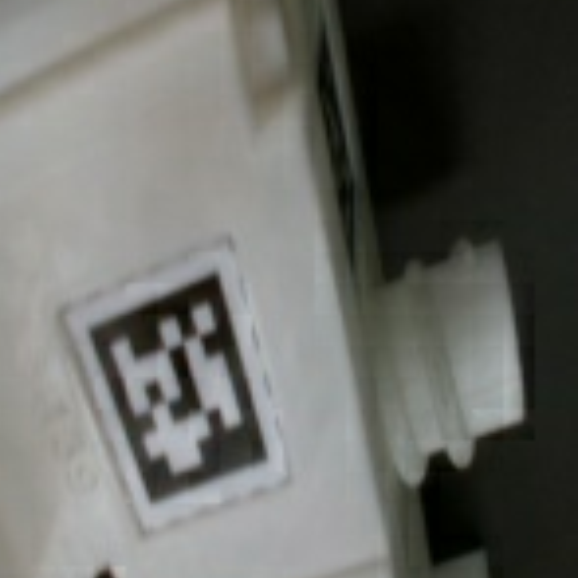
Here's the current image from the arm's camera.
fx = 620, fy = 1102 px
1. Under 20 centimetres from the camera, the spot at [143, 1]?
yes
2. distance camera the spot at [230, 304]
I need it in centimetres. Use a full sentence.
From the lens, the spot at [230, 304] is about 8.8 centimetres away.
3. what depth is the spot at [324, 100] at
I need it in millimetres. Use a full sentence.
In camera coordinates, the spot at [324, 100] has a depth of 98 millimetres.
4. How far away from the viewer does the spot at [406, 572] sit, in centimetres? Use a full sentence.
Relative to the camera, the spot at [406, 572] sits at a depth of 11.2 centimetres.
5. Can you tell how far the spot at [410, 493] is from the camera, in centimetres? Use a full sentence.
Seen from the camera, the spot at [410, 493] lies at a depth of 14.6 centimetres.
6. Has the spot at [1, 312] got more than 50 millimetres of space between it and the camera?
yes
